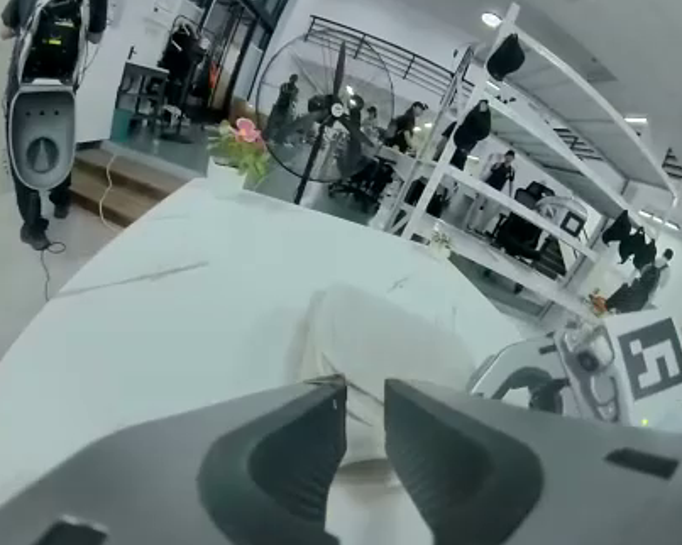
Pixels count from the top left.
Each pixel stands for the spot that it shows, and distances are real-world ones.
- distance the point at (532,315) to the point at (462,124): 223.8 centimeters
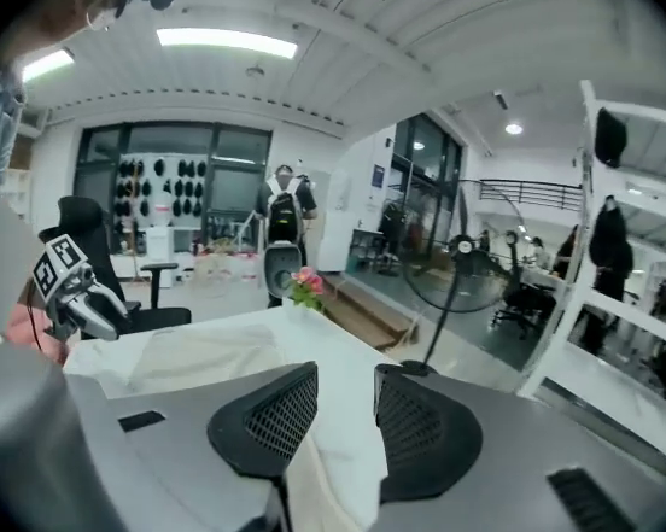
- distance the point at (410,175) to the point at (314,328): 494.9 centimeters
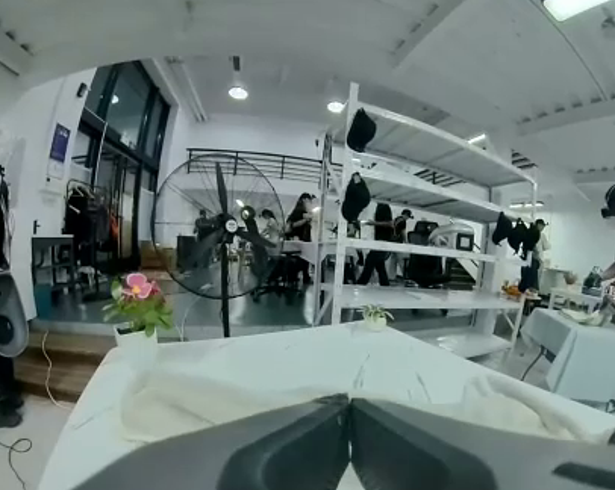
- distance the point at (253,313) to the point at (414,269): 195.3 centimeters
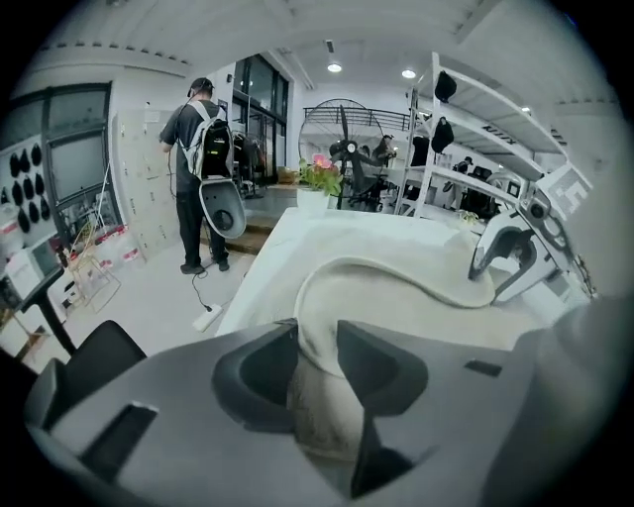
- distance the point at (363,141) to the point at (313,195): 108.6 centimeters
